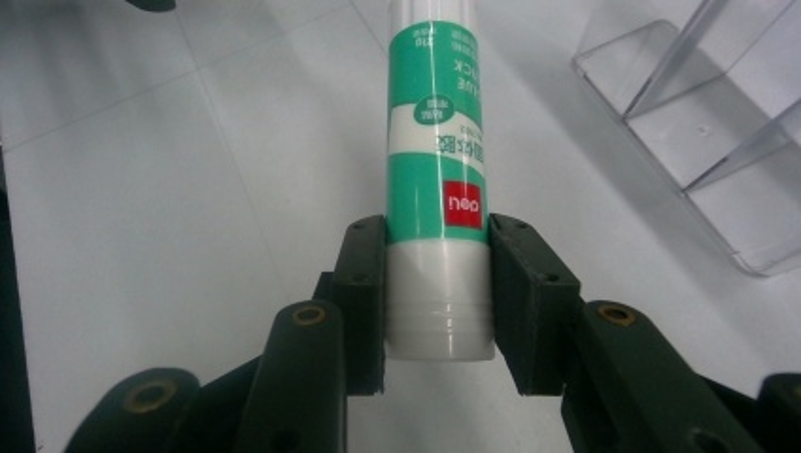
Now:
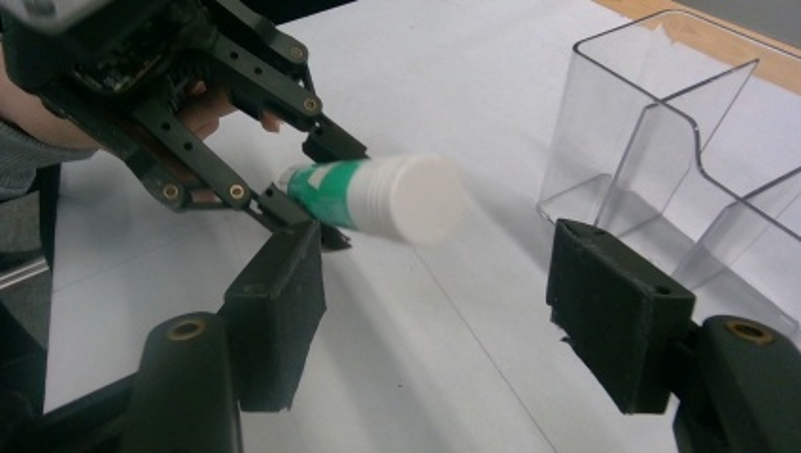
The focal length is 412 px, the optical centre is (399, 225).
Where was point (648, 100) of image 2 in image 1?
out of view
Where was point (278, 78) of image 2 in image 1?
out of view
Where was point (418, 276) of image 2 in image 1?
hidden
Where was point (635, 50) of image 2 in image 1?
out of view
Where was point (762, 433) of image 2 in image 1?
on the gripper
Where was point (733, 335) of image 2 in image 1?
on the gripper
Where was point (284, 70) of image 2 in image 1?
moved
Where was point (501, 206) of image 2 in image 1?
[529, 60]
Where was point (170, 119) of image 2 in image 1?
moved
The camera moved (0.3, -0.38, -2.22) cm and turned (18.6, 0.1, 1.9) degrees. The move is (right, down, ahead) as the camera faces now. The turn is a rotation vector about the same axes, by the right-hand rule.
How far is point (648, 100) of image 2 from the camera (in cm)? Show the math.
Same point in image 1: out of view, so can't triangulate
Depth ≈ 14.6 cm
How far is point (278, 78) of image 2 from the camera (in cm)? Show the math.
Same point in image 1: out of view, so can't triangulate
Depth ≈ 16.5 cm
